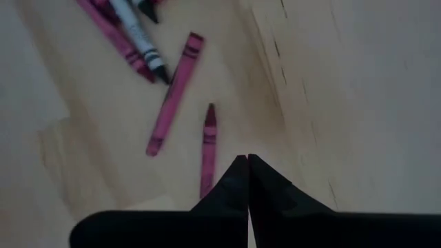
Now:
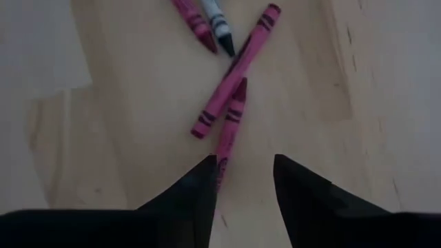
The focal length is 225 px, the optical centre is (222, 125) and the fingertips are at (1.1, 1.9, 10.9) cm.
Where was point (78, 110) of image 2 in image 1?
[66, 136]
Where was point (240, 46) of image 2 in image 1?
[171, 75]
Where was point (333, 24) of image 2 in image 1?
[260, 40]
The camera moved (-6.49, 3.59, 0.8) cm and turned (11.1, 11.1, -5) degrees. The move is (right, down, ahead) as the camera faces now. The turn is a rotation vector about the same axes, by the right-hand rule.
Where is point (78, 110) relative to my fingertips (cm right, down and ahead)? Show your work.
Same point in image 1: (66, 136)
Lens distortion: small
Without the rotation = (66, 136) rotated by (-11.1, -11.1, 5) degrees = (-18, 168)
Disparity in x = -18 - 78 = -96 px
Pixels from centre = -18 - 222 = -240 px
Depth = (focal length · move right - pixels from centre · move ahead) / disparity = (225 · (-6.49) - (-240) · 0.8) / (-96) = (-1460.25 - (-192)) / (-96) = -1268.25 / (-96) = 13.2 cm
Right of the camera = (x - centre x) · depth / focal length = (78 - 222) · 13.2 / 225 = -8.4 cm
Down from the camera = (y - centre y) · depth / focal length = (110 - 125) · 13.2 / 225 = -0.9 cm
From the fingertips = (right, down, depth) - fingertips = (-8.4, -0.9, 13.2) - (1.1, 1.9, 10.9) = (-9.5, -2.8, 2.3) cm
Would the fingertips close on that exact spot? no
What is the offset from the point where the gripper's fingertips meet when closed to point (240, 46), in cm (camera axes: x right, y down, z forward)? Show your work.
Same point in image 1: (171, 75)
Lens distortion: small
Without the rotation = (171, 75) rotated by (-11.1, -11.1, 5) degrees = (127, 111)
Disparity in x = 127 - 240 = -113 px
Pixels from centre = 127 - 222 = -95 px
Depth = (focal length · move right - pixels from centre · move ahead) / disparity = (225 · (-6.49) - (-95) · 0.8) / (-113) = (-1460.25 - (-76)) / (-113) = -1384.25 / (-113) = 12.2 cm
Right of the camera = (x - centre x) · depth / focal length = (240 - 222) · 12.2 / 225 = 1.0 cm
Down from the camera = (y - centre y) · depth / focal length = (46 - 125) · 12.2 / 225 = -4.3 cm
From the fingertips = (right, down, depth) - fingertips = (1.0, -4.3, 12.2) - (1.1, 1.9, 10.9) = (-0.1, -6.2, 1.3) cm
Would the fingertips close on that exact spot? no
